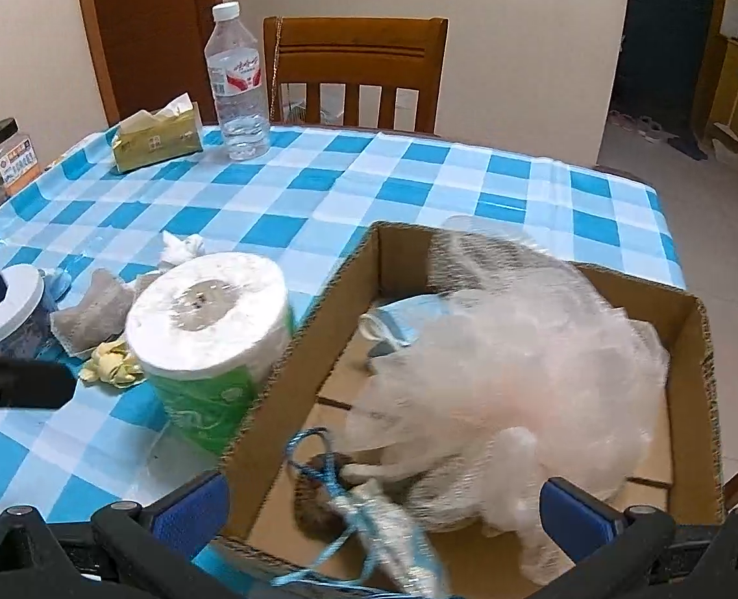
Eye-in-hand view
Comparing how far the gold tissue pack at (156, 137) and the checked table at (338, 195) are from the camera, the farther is the gold tissue pack.
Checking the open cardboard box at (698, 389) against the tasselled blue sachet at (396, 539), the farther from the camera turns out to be the open cardboard box.
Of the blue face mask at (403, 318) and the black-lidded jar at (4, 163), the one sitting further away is the black-lidded jar.
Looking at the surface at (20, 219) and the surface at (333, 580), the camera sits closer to the surface at (333, 580).
